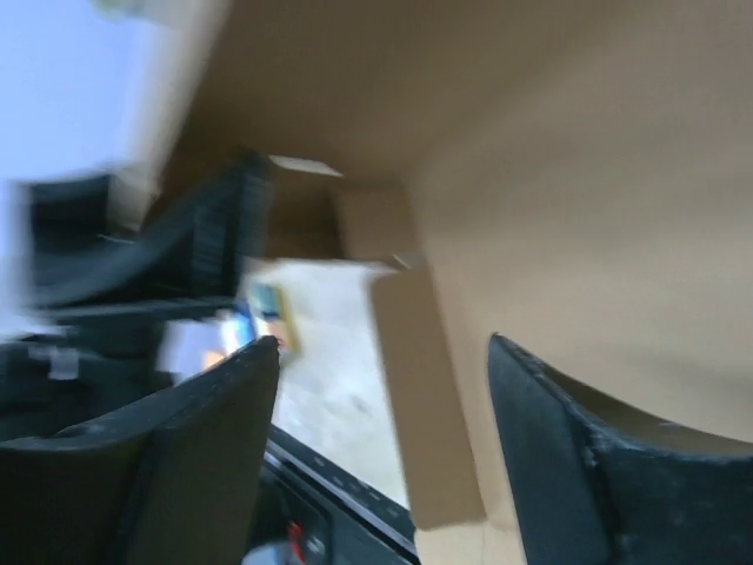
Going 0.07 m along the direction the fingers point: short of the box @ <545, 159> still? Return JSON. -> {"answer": true}
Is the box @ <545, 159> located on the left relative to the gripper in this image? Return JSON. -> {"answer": false}
